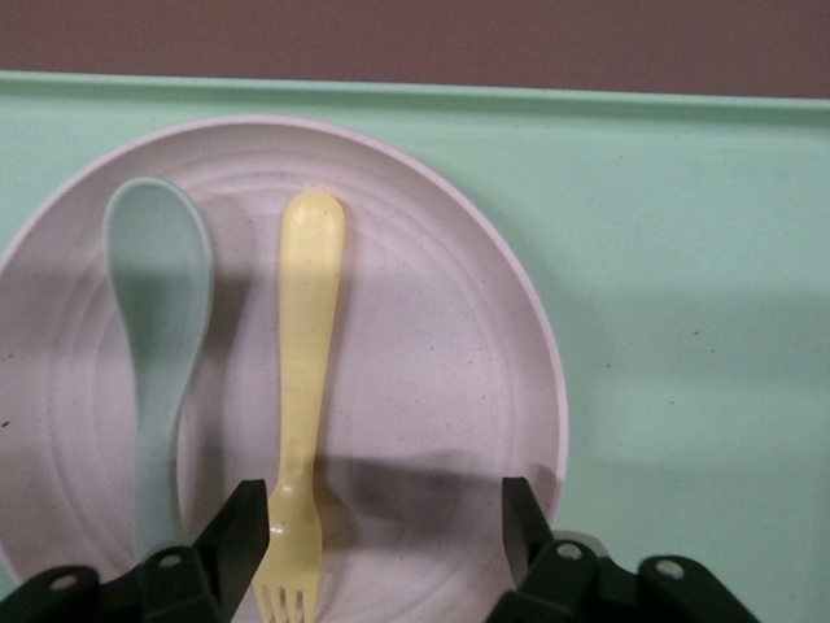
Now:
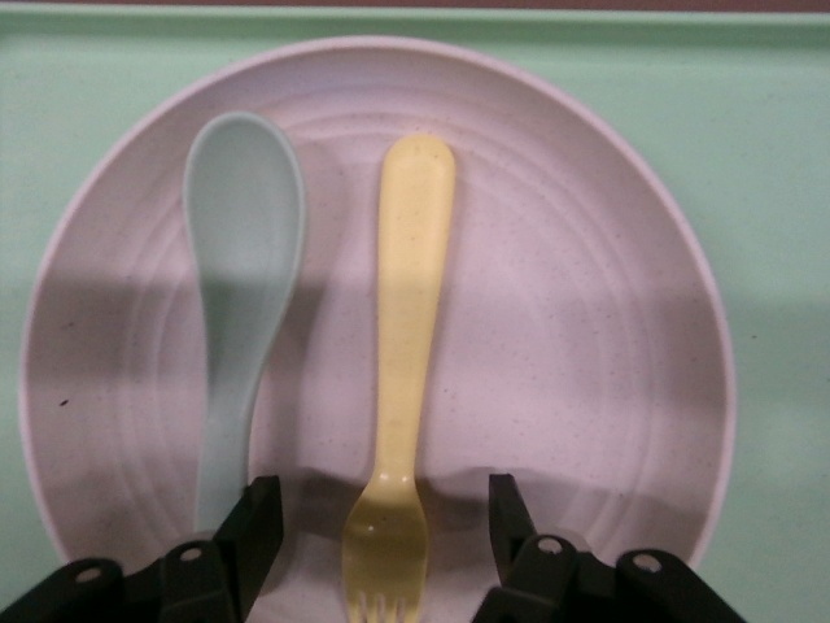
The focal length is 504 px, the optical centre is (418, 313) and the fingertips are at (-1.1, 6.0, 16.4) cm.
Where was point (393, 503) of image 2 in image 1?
[292, 509]
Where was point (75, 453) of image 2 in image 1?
[16, 468]
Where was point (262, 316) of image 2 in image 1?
[182, 348]
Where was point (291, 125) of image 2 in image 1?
[202, 182]
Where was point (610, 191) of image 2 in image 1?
[476, 242]
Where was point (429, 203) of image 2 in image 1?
[321, 251]
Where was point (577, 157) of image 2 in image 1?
[448, 213]
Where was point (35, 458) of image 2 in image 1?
out of view
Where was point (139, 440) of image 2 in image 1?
[76, 455]
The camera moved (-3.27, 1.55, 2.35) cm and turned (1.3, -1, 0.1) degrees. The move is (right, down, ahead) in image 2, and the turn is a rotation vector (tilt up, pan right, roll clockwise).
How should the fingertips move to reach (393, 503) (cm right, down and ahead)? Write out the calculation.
In image 1: (292, 509)
Lens distortion: small
Without the rotation = (292, 509) rotated by (-1.3, 1, -0.1) degrees = (301, 522)
Parallax in x = 301 − 393 = -92 px
Pixels from centre = 301 − 418 = -117 px
Depth = (focal length × move right − pixels from centre × move ahead) / parallax = (504 × (-3.27) − (-117) × 2.35) / (-92) = (-1648.08 − (-274.95)) / (-92) = -1373.13 / (-92) = 14.9 cm
Right of the camera = (x − centre x) × depth / focal length = (393 − 418) × 14.9 / 504 = -0.7 cm
Down from the camera = (y − centre y) × depth / focal length = (503 − 313) × 14.9 / 504 = 5.6 cm
From the fingertips = (right, down, depth) − fingertips = (-0.7, 5.6, 14.9) − (-1.1, 6.0, 16.4) = (0.4, -0.4, -1.5) cm
Between the fingers? yes
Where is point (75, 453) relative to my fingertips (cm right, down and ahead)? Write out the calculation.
In image 1: (16, 468)
Lens distortion: small
Without the rotation = (16, 468) rotated by (-1.3, 1, -0.1) degrees = (28, 479)
Parallax in x = 28 − 75 = -47 px
Pixels from centre = 28 − 418 = -390 px
Depth = (focal length × move right − pixels from centre × move ahead) / parallax = (504 × (-3.27) − (-390) × 2.35) / (-47) = (-1648.08 − (-916.5)) / (-47) = -731.58 / (-47) = 15.6 cm
Right of the camera = (x − centre x) × depth / focal length = (75 − 418) × 15.6 / 504 = -10.6 cm
Down from the camera = (y − centre y) × depth / focal length = (453 − 313) × 15.6 / 504 = 4.3 cm
From the fingertips = (right, down, depth) − fingertips = (-10.6, 4.3, 15.6) − (-1.1, 6.0, 16.4) = (-9.5, -1.7, -0.8) cm
Between the fingers? no
